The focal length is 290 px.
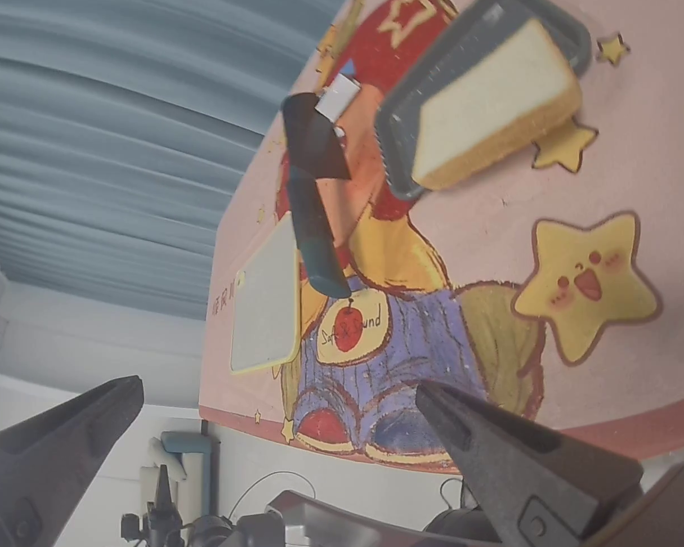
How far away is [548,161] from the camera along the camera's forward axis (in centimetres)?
12.8

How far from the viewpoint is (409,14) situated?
0.229m

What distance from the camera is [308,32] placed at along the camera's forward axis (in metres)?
0.749

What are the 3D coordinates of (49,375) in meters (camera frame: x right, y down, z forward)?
(-3.277, 1.334, 2.265)

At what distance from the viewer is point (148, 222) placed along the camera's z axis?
61.08 inches

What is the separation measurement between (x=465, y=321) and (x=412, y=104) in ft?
0.537

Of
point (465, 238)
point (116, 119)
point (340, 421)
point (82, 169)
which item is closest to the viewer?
point (465, 238)

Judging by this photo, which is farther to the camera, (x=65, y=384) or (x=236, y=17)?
(x=65, y=384)

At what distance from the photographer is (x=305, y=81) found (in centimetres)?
44.7

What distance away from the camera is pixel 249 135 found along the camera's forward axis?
3.582 feet

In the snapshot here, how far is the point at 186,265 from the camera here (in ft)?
6.971

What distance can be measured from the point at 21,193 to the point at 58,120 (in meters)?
0.817

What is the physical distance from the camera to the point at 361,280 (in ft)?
0.790

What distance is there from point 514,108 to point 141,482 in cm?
415.0

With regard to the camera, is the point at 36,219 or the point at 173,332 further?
the point at 173,332

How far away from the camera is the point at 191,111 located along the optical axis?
0.927m

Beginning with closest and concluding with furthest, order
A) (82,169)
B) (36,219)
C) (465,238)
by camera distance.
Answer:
(465,238)
(82,169)
(36,219)

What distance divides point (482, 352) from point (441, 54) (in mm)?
203

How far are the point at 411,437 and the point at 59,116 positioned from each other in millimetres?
1561

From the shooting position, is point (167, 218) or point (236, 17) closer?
point (236, 17)

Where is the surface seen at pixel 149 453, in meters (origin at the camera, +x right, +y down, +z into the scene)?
(-1.937, 2.014, 2.453)

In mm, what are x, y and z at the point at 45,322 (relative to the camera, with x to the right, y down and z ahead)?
(-3408, 712, 2348)

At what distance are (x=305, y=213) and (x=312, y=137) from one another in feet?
0.368
